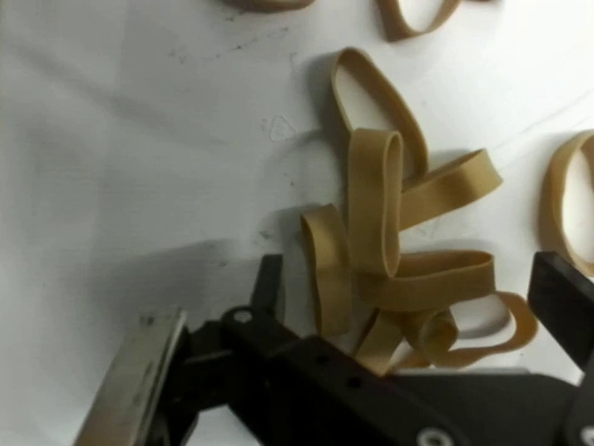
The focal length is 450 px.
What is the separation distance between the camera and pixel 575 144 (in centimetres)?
15.7

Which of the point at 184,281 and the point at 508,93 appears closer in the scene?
the point at 508,93

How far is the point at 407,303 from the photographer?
6.48 inches

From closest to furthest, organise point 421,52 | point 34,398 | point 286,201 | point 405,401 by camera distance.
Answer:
point 405,401, point 421,52, point 286,201, point 34,398

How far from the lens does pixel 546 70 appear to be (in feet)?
0.509

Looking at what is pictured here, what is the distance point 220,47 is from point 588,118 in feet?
0.443

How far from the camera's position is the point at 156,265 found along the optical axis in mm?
192

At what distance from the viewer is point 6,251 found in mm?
195

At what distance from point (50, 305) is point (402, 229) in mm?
152

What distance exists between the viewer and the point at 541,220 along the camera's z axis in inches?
6.73

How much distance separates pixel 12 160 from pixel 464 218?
176mm

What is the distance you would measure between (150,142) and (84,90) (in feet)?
0.093

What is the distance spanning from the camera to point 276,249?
0.185 m

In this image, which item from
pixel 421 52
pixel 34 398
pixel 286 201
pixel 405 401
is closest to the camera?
pixel 405 401

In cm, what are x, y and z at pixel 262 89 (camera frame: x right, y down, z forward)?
(-1.3, -4.9, 16.7)

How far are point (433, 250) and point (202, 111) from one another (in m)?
0.104

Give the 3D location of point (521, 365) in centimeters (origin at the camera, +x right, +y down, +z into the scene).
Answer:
(9.7, 6.2, 19.0)

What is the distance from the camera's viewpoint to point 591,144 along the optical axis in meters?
0.158

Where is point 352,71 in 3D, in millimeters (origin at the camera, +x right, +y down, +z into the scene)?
(20, -54, 161)

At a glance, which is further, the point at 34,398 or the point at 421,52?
the point at 34,398

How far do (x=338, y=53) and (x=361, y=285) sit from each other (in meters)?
0.085

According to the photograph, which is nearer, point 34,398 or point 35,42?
point 35,42

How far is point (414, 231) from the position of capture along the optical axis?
0.581ft
